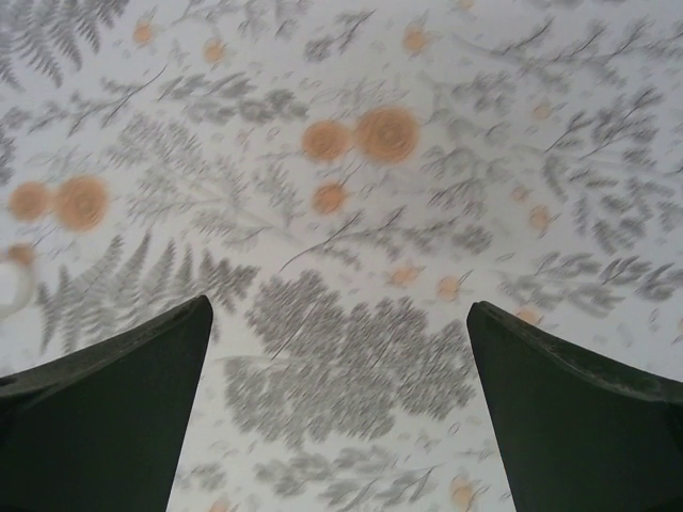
[request] What's the distance from my viewpoint to the spot at (83,317) (cm)?
[reply] 28.0 cm
[request] Of the spot at (558,352) and the spot at (102,153), which has the smaller depth?
[reply] The spot at (558,352)
[request] Less than 20 cm between the lens and the spot at (502,174)?
[reply] No
[request] depth from camera for the spot at (159,30)
In cm, please.
[reply] 30.1 cm
[request] If I'm looking through this camera, how far away is the spot at (393,410) (cm)?
[reply] 24.9 cm
[request] distance camera the spot at (591,237)
In cm, please.
[reply] 24.8 cm
[request] Please estimate how far the spot at (591,237) lies from the spot at (159,30). In cm, please.
[reply] 32.3 cm
